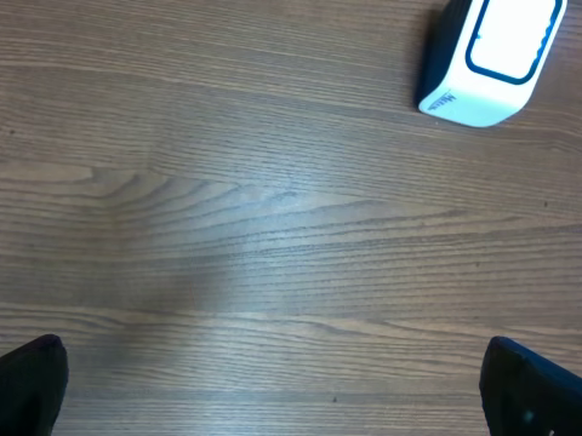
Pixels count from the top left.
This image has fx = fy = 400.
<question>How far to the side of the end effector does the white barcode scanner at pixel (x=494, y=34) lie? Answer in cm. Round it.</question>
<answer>right 20 cm</answer>
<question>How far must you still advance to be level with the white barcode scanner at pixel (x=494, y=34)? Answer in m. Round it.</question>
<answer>about 0.31 m</answer>
